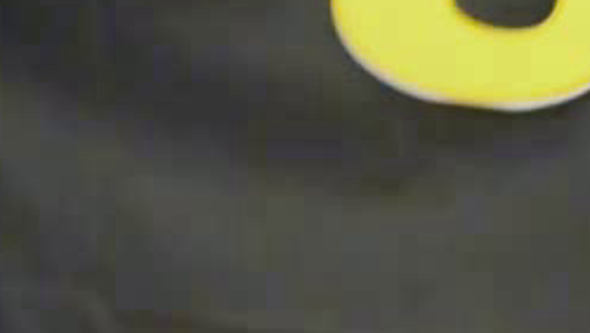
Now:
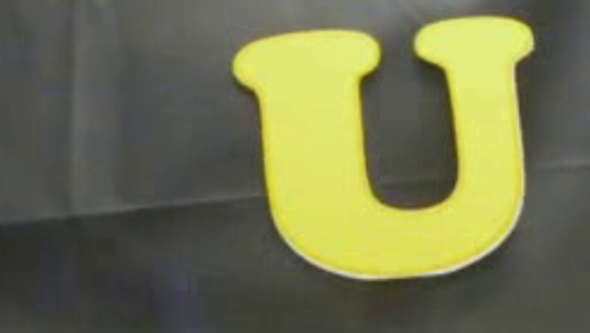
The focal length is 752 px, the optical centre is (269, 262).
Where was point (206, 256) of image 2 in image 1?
[247, 43]
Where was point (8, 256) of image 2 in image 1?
[27, 27]
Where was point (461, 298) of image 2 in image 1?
[531, 143]
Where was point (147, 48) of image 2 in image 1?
out of view
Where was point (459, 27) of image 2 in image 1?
out of view
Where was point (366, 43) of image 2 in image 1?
out of view
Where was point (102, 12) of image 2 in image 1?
out of view
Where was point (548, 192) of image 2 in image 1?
out of view
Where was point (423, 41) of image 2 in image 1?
out of view
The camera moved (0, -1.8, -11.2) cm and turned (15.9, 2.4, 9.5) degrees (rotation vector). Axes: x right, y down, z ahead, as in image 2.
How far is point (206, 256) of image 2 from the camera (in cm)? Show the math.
In image 1: (247, 43)
Lens distortion: too large to triangulate
Depth ≈ 91.8 cm
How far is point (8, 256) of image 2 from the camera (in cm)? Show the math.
In image 1: (27, 27)
Lens distortion: too large to triangulate
Depth ≈ 96.2 cm
